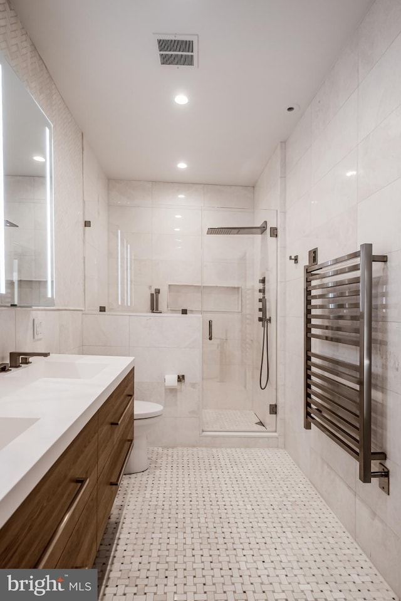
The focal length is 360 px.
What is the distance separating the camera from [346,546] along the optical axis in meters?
1.74

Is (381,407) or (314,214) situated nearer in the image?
(381,407)

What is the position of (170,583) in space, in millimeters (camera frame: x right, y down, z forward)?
(-122, 1161, 1477)

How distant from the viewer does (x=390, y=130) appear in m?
1.51

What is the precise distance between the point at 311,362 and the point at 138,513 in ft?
4.28

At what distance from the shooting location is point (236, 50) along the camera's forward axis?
1.98 m

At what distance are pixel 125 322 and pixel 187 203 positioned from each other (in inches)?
53.4

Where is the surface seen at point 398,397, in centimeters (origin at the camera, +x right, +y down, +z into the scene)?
(79, 39, 144)

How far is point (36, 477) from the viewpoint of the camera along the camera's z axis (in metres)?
0.70

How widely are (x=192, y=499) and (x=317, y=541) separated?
74 centimetres

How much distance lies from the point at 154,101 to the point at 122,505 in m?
2.58

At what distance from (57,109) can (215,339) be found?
2073mm

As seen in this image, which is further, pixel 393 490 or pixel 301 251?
pixel 301 251

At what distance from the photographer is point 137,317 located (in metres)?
3.06

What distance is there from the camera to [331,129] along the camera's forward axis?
2.10 meters

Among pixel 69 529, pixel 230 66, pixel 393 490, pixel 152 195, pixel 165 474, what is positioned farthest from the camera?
pixel 152 195

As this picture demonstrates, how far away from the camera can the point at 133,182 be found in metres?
3.88

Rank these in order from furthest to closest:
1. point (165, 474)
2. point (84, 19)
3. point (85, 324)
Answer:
point (85, 324)
point (165, 474)
point (84, 19)

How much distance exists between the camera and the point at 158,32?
6.11 feet

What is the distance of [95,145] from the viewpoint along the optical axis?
315cm

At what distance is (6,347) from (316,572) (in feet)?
5.64

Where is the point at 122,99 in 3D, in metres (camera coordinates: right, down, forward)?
(-0.53, -1.37, 2.46)

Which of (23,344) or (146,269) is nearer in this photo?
(23,344)
